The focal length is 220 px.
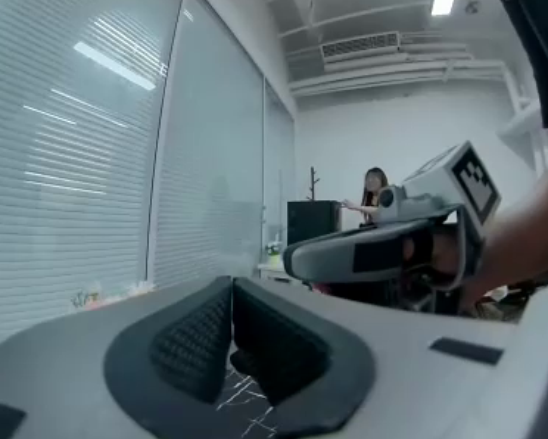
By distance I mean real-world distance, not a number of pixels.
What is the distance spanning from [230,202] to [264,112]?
98.2 cm

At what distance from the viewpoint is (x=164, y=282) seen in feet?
2.839

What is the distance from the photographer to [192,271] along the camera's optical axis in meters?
1.039

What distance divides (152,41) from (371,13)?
2.800m

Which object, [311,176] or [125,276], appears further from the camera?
[311,176]

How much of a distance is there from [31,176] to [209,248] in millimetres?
892

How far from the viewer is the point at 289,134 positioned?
2663 millimetres

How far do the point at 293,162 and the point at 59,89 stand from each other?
2.772 m

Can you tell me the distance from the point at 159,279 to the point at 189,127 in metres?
0.697

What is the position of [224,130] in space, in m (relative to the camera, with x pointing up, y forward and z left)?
(0.530, 1.228, 0.288)

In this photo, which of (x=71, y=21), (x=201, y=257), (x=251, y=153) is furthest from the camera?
(x=251, y=153)

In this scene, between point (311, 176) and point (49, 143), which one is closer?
point (49, 143)

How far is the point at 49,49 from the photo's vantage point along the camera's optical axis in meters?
0.298

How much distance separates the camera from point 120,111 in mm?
581

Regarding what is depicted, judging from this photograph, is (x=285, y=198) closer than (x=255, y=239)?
No

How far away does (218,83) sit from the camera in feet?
3.707

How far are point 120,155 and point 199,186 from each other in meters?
0.459

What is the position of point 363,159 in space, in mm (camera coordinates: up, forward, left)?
(750, 2864, -1205)

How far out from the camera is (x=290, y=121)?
274.2 cm

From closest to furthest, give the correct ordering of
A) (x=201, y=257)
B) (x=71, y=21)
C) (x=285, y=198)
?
1. (x=71, y=21)
2. (x=201, y=257)
3. (x=285, y=198)

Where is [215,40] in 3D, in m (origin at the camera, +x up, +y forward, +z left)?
(1.098, 1.052, 0.326)

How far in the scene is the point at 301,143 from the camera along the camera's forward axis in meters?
3.043

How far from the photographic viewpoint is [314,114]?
9.763ft
